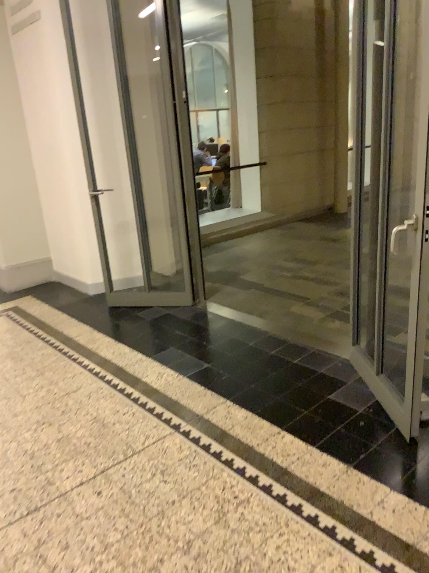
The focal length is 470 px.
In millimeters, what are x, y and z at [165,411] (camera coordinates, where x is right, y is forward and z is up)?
(-270, 2646, -737)

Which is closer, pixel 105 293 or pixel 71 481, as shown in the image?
pixel 71 481

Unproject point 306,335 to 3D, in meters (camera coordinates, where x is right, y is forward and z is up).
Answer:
(0.67, 3.42, -0.40)

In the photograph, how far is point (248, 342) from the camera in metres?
3.40

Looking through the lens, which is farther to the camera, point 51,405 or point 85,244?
point 85,244

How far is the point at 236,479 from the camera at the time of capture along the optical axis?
2.09 m

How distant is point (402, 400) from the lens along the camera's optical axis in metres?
2.32

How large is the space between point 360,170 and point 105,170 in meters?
2.67

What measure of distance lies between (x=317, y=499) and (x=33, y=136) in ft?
13.9

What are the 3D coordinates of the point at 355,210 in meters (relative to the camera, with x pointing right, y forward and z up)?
(0.80, 2.66, 0.39)

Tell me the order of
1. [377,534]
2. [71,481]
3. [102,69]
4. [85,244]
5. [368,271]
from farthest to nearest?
[85,244], [102,69], [368,271], [71,481], [377,534]

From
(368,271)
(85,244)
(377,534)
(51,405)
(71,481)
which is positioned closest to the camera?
(377,534)

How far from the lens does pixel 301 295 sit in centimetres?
423

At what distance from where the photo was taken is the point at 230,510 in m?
1.91

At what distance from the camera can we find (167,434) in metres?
2.44

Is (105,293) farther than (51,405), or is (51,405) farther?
(105,293)

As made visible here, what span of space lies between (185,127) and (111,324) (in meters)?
1.75

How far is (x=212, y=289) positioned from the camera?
14.9 ft

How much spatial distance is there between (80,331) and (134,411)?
54.0 inches

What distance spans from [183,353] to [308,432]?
1198 mm

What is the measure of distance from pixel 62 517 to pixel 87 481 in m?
0.21

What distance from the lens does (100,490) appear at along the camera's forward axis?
6.86ft

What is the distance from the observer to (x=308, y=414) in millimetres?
2508
